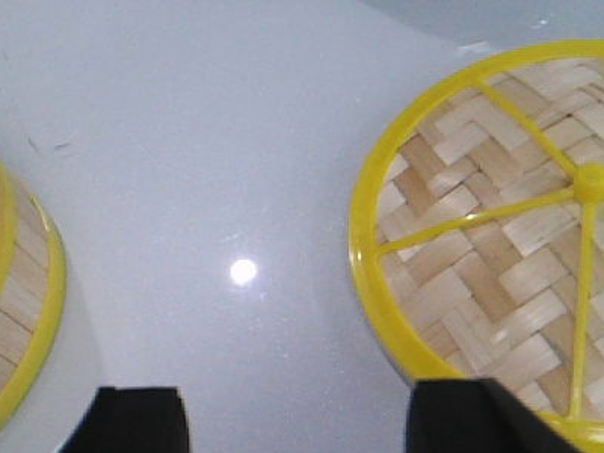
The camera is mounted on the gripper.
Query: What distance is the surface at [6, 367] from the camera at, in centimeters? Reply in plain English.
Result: Relative to the camera, the surface at [6, 367] sits at a depth of 36.4 cm.
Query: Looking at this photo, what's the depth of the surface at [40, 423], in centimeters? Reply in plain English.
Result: Seen from the camera, the surface at [40, 423] lies at a depth of 37.2 cm.
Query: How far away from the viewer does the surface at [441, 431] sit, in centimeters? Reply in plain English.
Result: The z-distance from the camera to the surface at [441, 431] is 9.8 cm.
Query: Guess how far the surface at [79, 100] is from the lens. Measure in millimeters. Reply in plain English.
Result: From where the picture was taken, the surface at [79, 100] is about 487 mm away.
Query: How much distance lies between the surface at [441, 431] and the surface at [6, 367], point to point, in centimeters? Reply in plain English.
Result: In the real scene, the surface at [441, 431] and the surface at [6, 367] are separated by 31.5 cm, point to point.
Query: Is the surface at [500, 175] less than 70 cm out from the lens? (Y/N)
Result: Y.
